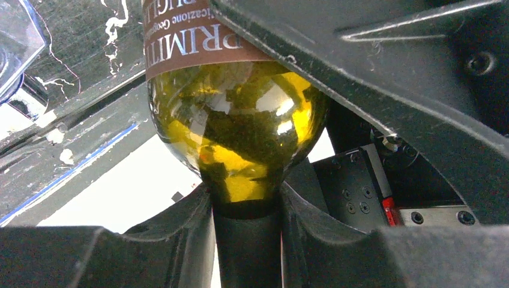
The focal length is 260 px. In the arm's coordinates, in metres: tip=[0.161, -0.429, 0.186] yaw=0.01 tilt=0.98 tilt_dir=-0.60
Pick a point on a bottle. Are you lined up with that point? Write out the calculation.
Bottle: pixel (239, 111)
Spot straight below the gripper: (53, 17)
Offset right in the picture ~ 0.010 m
Offset up in the picture ~ 0.077 m (as if seen from straight overhead; perspective puts the point's pixel below the landing spot)
Picture right, in the arm's axes = (cos(yaw), sin(yaw)) = (cos(0.01), sin(0.01)) = (1.000, 0.010)
Picture up, in the arm's axes = (-sin(yaw), cos(yaw)) = (-0.010, 1.000)
Move = offset right * picture right + offset up * picture up = 0.010 * (1.000, 0.010) + 0.077 * (-0.010, 1.000) = (0.009, 0.077) m
Goal = tip + move = (0.161, -0.429) + (0.009, 0.077) = (0.170, -0.352) m
Length of the move = sqrt(0.009**2 + 0.077**2) = 0.078 m
Lined up (within 0.02 m)? 0.078 >= 0.02, so no
